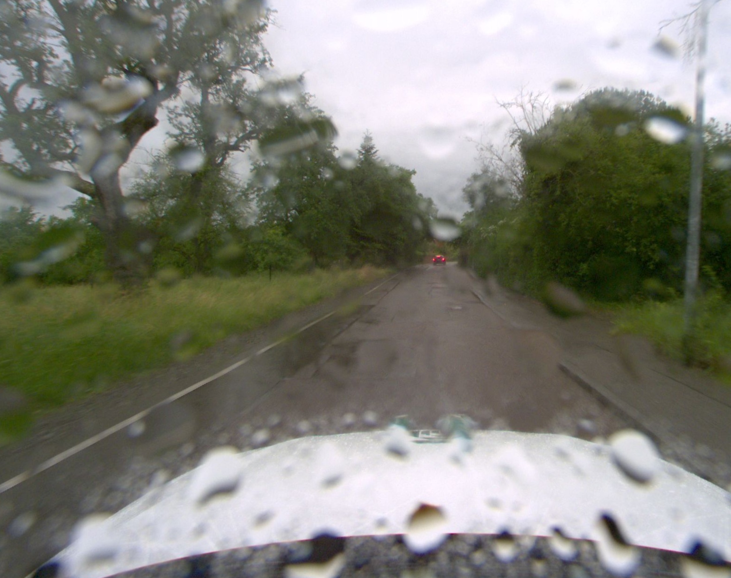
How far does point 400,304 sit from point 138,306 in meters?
7.57

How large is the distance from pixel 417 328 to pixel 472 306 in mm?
3975

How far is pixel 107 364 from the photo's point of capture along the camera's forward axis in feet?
22.0

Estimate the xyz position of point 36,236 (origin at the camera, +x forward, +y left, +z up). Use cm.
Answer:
(4044, 2623, 432)

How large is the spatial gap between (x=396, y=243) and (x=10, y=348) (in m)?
35.0

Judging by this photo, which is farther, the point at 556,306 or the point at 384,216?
the point at 384,216

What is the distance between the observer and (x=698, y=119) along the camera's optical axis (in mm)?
5260

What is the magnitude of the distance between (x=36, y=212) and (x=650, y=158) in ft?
149

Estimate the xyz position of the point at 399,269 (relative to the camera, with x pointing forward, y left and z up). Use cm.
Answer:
(4540, -368, 201)

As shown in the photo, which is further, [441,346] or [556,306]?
[556,306]

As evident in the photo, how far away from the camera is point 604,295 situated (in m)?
13.5

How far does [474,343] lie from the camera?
791cm

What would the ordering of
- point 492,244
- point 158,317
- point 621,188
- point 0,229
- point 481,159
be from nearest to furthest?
point 158,317 → point 621,188 → point 481,159 → point 492,244 → point 0,229

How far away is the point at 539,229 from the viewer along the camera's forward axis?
1422 cm

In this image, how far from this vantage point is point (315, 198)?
2715 centimetres

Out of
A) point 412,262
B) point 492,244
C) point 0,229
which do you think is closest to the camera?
point 492,244

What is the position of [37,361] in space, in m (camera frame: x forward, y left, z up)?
(5.98, 3.80, -0.81)

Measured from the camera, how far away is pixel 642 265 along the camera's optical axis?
13512mm

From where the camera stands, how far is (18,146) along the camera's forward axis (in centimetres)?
1064

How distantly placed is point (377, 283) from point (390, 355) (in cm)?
2000

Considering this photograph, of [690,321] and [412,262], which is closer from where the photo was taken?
[690,321]

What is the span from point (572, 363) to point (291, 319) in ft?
26.8

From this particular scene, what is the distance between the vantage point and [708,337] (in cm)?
515
